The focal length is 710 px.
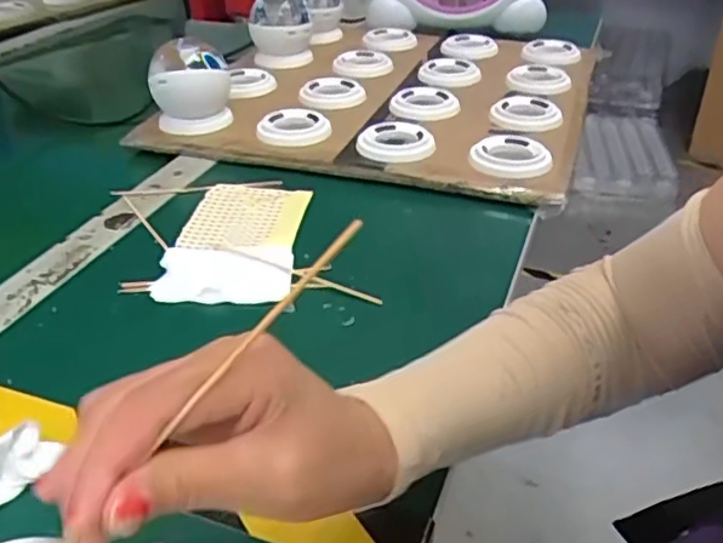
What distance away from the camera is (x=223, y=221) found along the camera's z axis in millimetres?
582

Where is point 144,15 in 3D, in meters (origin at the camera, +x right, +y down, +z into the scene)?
(-0.429, -0.509, 1.409)

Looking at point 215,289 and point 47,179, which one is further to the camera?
point 47,179

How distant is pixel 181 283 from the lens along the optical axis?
497 mm

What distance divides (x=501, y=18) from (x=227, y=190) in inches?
24.58

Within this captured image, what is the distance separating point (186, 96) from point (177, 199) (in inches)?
5.74

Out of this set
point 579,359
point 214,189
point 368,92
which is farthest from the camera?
point 368,92

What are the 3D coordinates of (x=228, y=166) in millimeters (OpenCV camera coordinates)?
(-127, -100, 679)

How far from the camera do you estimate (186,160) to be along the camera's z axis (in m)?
0.684

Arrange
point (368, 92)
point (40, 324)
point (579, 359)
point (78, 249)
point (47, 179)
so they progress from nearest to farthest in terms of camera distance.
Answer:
point (579, 359), point (40, 324), point (78, 249), point (368, 92), point (47, 179)

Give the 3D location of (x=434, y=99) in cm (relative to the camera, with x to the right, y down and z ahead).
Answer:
(8.0, -18.7, 77.2)

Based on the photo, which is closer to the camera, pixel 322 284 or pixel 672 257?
pixel 672 257

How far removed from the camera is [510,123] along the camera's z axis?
2.371 feet

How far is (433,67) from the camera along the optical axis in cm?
86.7

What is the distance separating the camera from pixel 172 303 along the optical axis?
1.597ft

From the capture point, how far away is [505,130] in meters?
0.709

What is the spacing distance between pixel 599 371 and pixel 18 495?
0.963ft

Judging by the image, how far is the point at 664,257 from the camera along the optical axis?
356mm

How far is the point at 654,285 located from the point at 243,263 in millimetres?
284

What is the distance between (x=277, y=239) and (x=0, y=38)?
0.835m

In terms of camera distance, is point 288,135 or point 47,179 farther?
point 47,179

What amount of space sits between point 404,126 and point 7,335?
402mm

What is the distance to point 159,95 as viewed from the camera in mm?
710
